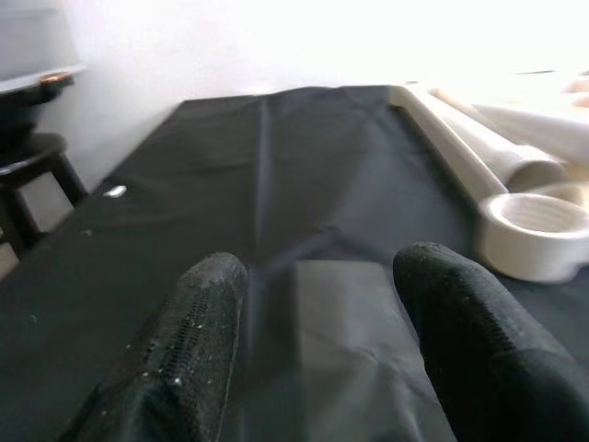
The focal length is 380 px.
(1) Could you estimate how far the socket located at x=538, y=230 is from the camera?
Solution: 9.9 inches
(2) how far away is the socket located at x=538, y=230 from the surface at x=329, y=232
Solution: 5.9 inches
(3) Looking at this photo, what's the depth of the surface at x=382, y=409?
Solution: 7.0 inches
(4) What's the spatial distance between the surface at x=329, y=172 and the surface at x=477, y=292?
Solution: 14.2 inches
